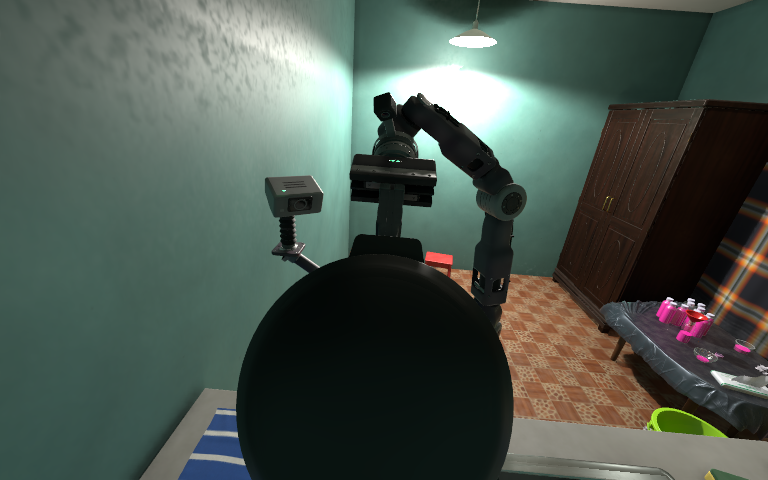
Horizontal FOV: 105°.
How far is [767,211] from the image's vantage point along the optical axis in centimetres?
187.5

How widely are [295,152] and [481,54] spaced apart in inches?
85.36

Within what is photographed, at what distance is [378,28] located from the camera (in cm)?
255.8

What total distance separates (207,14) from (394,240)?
2.507 feet

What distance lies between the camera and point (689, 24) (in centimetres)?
244.1

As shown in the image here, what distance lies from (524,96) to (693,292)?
2112mm

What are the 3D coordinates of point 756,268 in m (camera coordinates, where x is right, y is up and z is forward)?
(2.406, -0.184, 1.898)

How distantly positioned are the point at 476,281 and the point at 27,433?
30.16 inches

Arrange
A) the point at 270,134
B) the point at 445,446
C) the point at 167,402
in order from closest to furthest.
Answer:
the point at 445,446
the point at 167,402
the point at 270,134

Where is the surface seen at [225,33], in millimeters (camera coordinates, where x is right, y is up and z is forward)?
(-405, 527, 750)

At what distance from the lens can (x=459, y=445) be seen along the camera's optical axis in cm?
23.3

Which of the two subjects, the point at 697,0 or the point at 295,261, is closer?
the point at 295,261

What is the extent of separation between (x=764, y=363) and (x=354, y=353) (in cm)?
267.7

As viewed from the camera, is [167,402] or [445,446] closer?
[445,446]

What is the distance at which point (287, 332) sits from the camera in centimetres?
25.9

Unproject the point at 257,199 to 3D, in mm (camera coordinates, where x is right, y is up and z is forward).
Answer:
(-433, 139, 1006)

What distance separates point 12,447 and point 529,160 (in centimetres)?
336.0

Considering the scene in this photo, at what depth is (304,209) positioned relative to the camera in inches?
21.64

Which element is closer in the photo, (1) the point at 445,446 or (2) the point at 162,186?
(1) the point at 445,446

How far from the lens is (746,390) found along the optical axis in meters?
1.448

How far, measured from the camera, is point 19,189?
363 millimetres

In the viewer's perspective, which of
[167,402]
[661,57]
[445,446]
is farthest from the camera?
[661,57]

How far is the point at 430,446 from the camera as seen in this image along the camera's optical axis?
228mm
